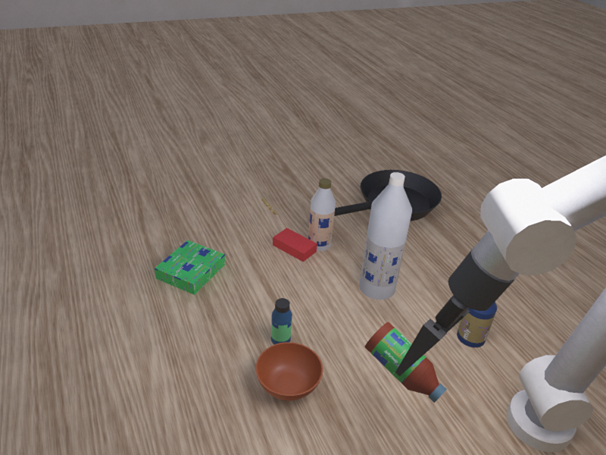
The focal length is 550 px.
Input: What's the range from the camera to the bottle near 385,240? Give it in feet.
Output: The camera sees the bottle near 385,240 at a depth of 3.9ft.
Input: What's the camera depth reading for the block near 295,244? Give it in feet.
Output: Measured from the camera, the block near 295,244 is 4.6ft away.
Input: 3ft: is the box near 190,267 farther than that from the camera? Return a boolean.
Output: true
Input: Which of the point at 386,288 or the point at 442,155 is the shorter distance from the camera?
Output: Weighing the point at 386,288 against the point at 442,155 for camera distance, the nearer is the point at 386,288.
